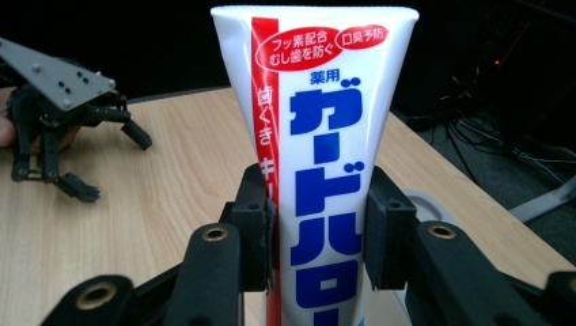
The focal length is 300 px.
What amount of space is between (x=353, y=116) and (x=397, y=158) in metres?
0.398

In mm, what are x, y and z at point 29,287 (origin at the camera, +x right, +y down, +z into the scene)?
(-226, 109, 258)

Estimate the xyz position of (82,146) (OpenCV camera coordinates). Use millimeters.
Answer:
(-267, -22, 382)

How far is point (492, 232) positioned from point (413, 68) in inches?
52.49

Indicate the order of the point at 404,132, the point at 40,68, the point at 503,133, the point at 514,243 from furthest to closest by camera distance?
the point at 503,133 → the point at 404,132 → the point at 514,243 → the point at 40,68

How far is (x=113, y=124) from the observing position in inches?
16.46

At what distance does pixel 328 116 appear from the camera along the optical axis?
0.075m

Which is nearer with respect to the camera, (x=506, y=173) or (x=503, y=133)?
(x=506, y=173)

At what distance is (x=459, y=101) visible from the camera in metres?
1.653

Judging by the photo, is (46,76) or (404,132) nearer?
(46,76)

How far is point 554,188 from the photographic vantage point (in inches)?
57.14

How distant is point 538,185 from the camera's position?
1449mm

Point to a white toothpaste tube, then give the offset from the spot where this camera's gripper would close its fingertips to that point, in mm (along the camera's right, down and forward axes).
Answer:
(319, 155), offset (0, -8, -35)

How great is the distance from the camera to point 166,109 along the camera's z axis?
455 millimetres

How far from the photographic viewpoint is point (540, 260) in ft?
1.132

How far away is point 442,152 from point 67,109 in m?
1.618

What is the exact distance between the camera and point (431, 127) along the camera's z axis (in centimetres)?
162.8
